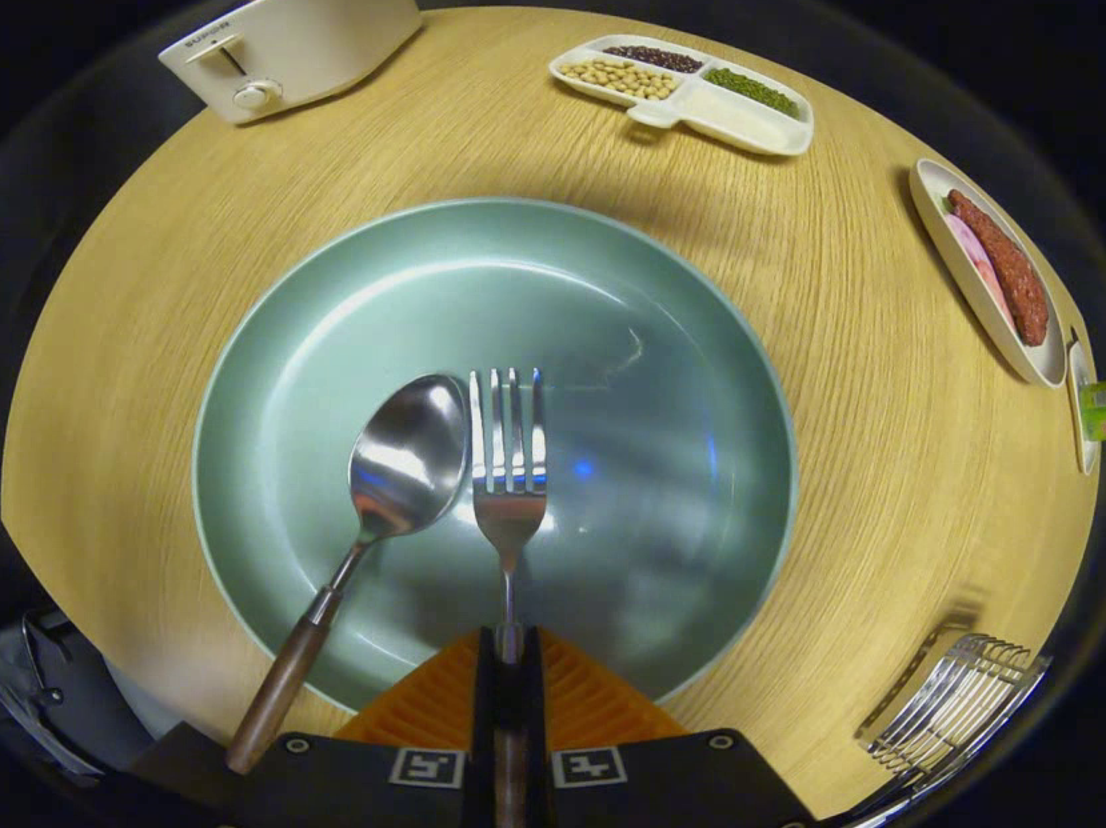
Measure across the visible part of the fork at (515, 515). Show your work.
Actual span ≈ 2.4 cm
Edges: (475, 517), (544, 514)
Span in the image = √((544 − 475)² + (517 − 514)²) = 69 px
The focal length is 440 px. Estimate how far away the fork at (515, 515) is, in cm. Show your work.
Distance from the camera = focal length × actual span / span in the image = 440 × 2.4 / 69 = 15.3 cm
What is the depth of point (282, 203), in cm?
18.3
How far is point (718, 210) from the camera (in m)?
0.159
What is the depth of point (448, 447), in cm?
15.1
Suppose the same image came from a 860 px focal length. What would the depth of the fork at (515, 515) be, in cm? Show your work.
Distance from the camera = focal length × actual span / span in the image = 860 × 2.4 / 69 = 29.9 cm
